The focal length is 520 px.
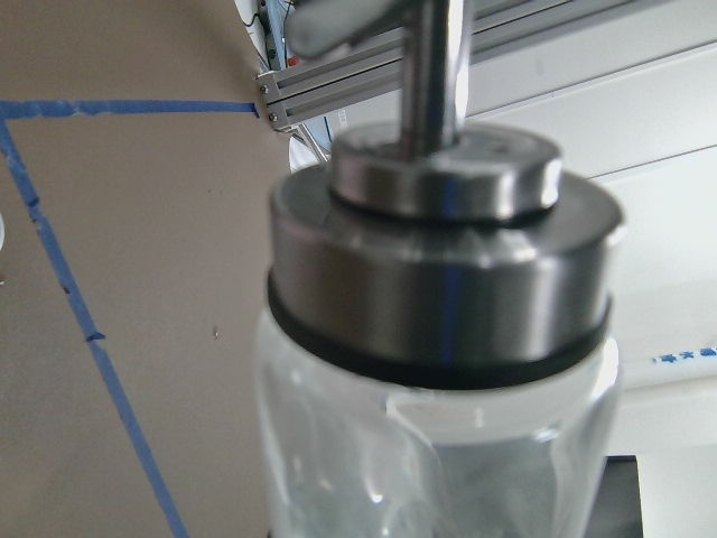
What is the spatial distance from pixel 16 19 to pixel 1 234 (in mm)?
131

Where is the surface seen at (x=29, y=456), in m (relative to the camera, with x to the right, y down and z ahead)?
(-0.151, 0.087, 0.237)

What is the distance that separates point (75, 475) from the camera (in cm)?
25.7

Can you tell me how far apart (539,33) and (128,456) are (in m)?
0.520

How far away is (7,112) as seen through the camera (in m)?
0.267

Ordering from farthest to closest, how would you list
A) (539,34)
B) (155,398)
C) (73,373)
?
(539,34), (155,398), (73,373)

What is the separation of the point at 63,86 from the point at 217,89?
0.700 feet

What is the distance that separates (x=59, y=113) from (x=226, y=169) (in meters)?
0.193

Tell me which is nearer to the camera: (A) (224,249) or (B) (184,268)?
(B) (184,268)

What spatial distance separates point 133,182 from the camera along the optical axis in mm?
354

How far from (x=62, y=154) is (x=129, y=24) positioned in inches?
5.98

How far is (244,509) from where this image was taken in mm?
391

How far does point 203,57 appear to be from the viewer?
49.6 centimetres

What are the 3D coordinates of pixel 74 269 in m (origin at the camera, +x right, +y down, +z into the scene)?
(-0.158, 0.001, 0.287)

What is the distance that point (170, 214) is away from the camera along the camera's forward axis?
0.387 meters

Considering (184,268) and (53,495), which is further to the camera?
(184,268)

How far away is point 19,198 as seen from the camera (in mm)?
264

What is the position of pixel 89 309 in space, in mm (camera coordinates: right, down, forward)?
(-152, 24, 290)

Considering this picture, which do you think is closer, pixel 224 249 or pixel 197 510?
pixel 197 510

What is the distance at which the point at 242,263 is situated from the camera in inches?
18.78

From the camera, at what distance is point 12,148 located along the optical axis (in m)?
0.266

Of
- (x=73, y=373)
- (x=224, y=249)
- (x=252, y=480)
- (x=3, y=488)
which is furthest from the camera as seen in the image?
(x=224, y=249)

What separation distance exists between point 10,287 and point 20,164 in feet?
0.221
